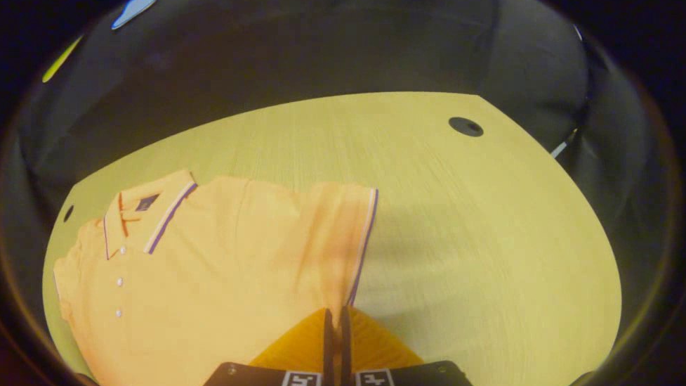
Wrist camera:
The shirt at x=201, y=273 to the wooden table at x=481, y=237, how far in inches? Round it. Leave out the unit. 10
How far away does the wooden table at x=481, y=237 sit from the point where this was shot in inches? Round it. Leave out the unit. 6
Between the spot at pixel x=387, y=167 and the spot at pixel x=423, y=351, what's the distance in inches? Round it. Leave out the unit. 8
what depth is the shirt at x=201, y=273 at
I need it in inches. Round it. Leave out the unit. 6
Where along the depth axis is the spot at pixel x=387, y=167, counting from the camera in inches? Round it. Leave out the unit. 9
